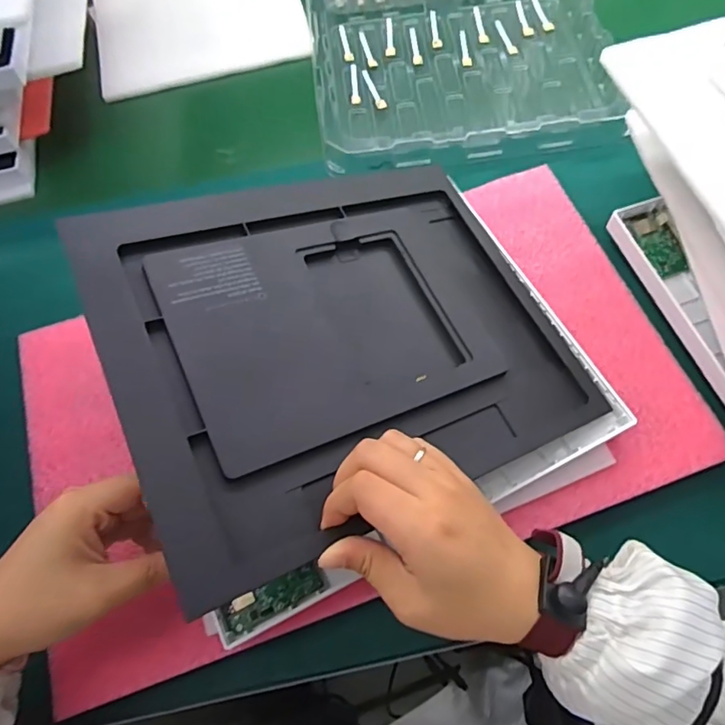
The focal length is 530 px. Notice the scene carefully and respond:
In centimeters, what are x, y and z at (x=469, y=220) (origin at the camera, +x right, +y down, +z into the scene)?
(8.6, -11.5, 42.7)

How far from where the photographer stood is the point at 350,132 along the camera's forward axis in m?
0.53

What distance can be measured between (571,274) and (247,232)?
26.6 cm

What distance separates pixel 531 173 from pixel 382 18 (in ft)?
0.96

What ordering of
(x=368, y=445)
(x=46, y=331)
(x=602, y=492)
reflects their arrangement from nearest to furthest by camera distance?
(x=368, y=445) < (x=602, y=492) < (x=46, y=331)

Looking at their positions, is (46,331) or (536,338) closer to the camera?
(536,338)

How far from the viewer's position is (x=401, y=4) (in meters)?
0.62

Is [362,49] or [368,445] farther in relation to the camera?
[362,49]

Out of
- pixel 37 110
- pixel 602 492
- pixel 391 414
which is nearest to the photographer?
pixel 391 414

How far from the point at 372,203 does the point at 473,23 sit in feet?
1.12

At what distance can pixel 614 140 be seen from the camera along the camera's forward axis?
51.0 cm

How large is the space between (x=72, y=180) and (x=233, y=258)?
37.2cm

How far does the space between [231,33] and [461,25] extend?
33.0cm

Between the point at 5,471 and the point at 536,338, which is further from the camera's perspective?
the point at 5,471

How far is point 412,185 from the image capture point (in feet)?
1.43

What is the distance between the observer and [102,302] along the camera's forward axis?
299mm

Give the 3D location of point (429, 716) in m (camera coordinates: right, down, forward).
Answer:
(0.063, 0.335, 0.496)

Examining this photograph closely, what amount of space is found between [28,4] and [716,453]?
0.69m

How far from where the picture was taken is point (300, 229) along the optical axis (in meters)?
0.37

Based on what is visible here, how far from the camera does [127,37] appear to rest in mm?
643

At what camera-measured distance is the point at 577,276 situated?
439 millimetres

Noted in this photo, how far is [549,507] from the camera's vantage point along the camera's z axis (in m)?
0.36

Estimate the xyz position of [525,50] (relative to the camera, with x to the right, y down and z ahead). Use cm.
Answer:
(17.9, -34.1, 57.9)
